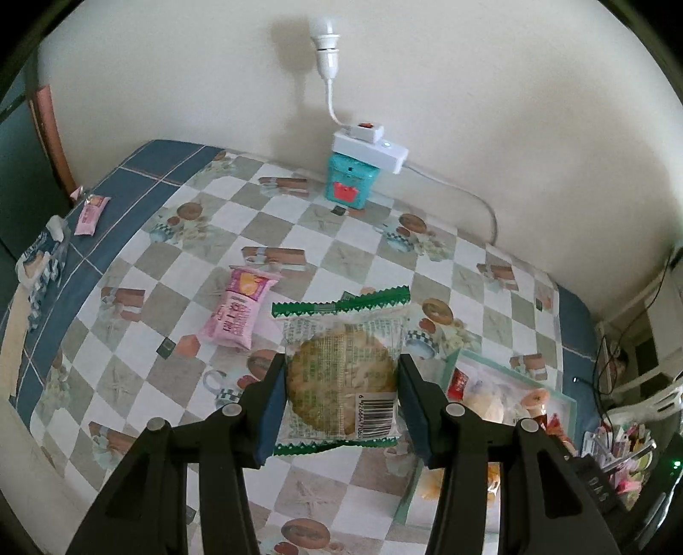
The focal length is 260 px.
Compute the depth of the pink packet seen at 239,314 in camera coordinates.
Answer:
273 millimetres
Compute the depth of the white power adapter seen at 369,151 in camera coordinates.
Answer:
348 millimetres
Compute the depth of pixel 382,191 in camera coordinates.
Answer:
471 millimetres
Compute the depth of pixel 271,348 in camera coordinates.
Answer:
295 millimetres
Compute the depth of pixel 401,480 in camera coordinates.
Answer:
238 millimetres
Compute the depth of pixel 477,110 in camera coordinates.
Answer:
286 millimetres
